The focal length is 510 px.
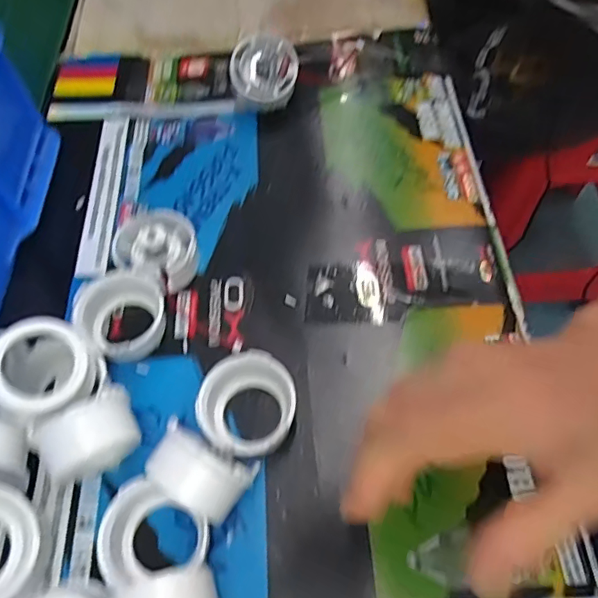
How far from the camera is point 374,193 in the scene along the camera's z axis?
376 mm

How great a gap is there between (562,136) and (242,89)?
47.4cm

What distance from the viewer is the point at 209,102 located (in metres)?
0.44

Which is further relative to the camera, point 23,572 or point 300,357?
point 300,357

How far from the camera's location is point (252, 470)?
10.98 inches

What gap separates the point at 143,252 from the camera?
13.26 inches

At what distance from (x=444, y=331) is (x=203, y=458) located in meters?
0.16

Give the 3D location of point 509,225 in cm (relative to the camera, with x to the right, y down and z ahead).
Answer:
(31.6, -11.1, 77.5)

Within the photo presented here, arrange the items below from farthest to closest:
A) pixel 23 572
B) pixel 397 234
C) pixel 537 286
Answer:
pixel 537 286, pixel 397 234, pixel 23 572

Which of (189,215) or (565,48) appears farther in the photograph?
(565,48)

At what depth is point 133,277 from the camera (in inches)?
13.00

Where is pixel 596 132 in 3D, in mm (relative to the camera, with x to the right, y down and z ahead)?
(385, -216, 668)

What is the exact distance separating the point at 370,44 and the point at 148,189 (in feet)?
0.77

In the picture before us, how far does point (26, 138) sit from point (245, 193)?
0.543 ft

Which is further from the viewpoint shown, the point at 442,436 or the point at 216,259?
the point at 216,259

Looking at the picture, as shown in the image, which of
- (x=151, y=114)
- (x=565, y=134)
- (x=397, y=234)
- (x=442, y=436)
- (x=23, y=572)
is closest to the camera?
(x=442, y=436)

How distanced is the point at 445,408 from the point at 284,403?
129 mm

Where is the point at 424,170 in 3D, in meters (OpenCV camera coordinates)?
(0.093, -0.096, 0.382)

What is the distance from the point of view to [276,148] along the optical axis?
41.7 centimetres

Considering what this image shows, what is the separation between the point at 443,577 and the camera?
0.857 ft

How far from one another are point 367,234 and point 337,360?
94 mm

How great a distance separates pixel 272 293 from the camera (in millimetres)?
347

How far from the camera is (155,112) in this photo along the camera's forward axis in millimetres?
435
